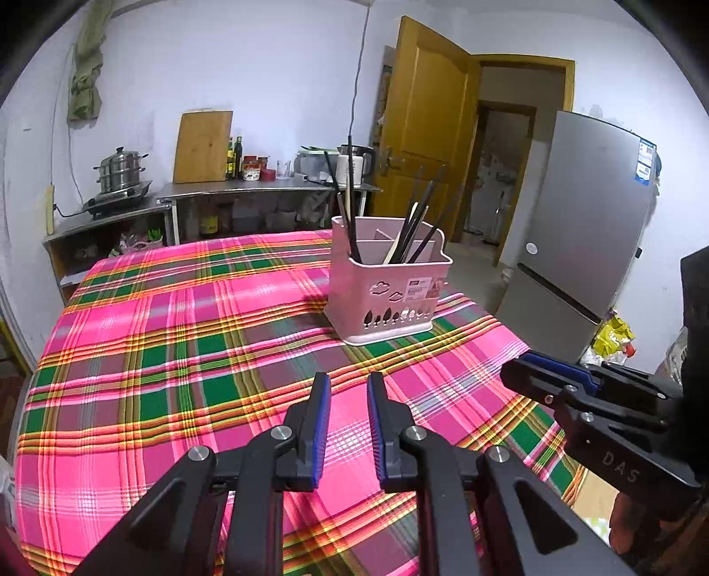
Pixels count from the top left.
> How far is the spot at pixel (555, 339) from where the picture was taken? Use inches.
37.1 inches
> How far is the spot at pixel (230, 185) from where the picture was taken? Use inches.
46.5 inches
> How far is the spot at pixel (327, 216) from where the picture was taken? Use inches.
68.3 inches
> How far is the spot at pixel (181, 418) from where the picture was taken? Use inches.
8.5 inches
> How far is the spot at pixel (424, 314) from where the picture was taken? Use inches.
15.1 inches
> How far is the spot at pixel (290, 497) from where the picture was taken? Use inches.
7.0 inches
